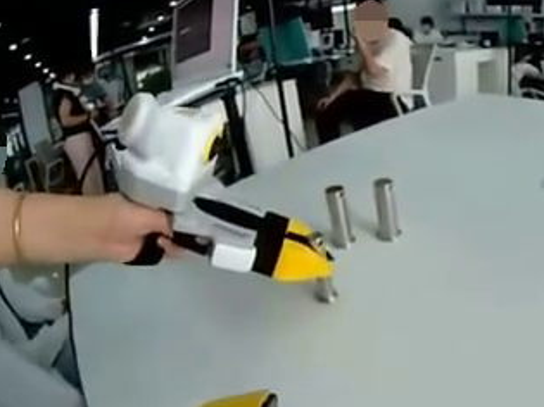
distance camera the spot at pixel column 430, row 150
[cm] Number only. 58.6
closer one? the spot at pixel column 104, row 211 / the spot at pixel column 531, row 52 spot at pixel column 104, row 211
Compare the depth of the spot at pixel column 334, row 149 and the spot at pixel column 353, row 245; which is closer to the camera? spot at pixel column 353, row 245
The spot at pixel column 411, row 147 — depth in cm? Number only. 61.9
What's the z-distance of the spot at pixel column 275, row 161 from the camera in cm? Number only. 234.0
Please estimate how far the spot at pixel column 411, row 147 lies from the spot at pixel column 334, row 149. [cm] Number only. 15.4
